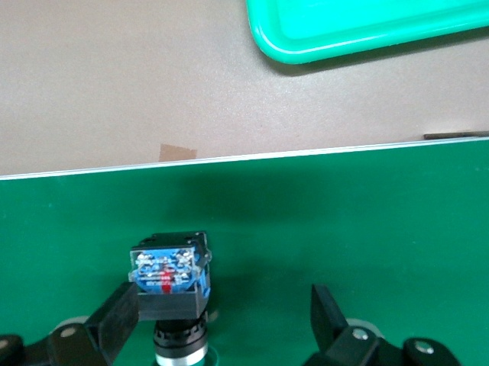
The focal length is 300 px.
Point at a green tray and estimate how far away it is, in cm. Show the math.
Pixel: (294, 30)
Opposite edges: (251, 32), (454, 32)
Size in pixels = 454 − 251 = 203 px
Real size ≈ 13.0 cm
Depth = focal length × real size ÷ size in pixels = 300 × 13.0 ÷ 203 = 19.2 cm
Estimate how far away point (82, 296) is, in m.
0.18
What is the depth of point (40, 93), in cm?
23.4
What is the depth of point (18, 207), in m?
0.17
